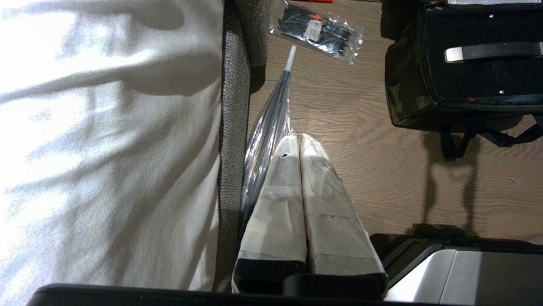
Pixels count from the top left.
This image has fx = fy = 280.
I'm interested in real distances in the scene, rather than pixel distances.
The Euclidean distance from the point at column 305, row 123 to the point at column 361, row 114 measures 0.139 metres.
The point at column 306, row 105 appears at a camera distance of 0.672 metres.
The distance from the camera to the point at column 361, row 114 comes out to 0.666 metres.
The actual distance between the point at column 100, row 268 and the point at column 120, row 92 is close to 0.087 metres.
